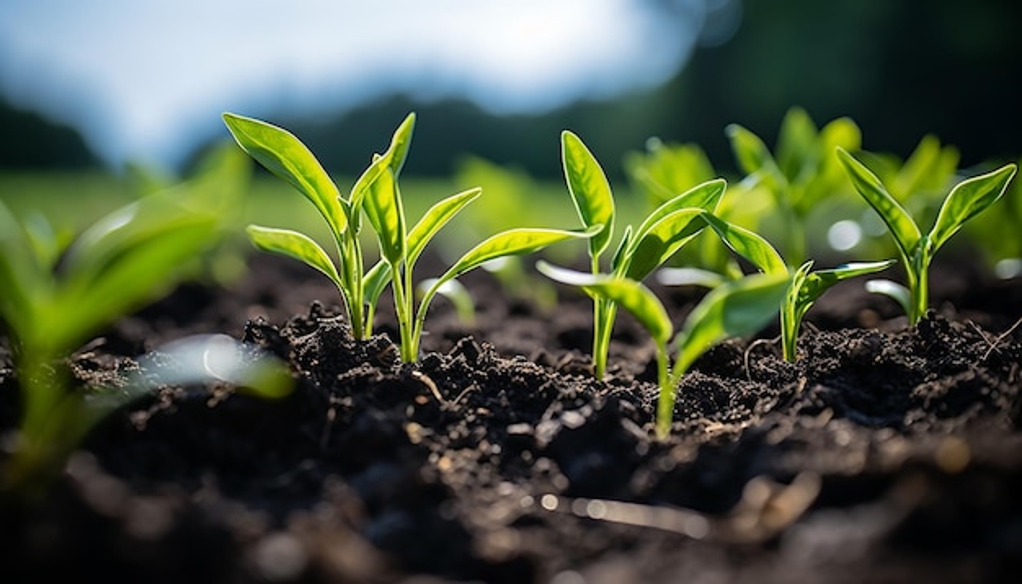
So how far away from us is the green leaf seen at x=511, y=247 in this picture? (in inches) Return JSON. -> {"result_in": 12.6}
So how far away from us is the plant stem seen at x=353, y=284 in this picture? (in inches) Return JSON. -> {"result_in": 13.4}
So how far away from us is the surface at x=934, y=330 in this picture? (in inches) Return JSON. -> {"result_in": 14.0}
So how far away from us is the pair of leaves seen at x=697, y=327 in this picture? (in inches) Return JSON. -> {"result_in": 11.1}
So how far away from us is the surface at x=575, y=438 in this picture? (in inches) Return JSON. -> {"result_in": 11.4}
